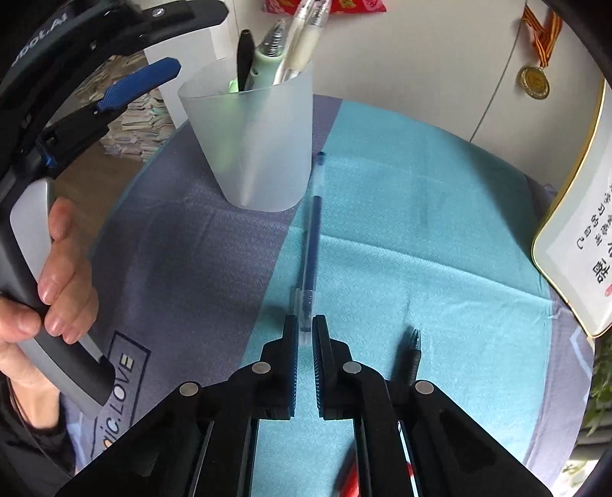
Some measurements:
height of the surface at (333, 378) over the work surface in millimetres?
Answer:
51 mm
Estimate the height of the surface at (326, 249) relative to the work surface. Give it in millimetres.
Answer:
0 mm
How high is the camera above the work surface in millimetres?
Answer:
140 mm
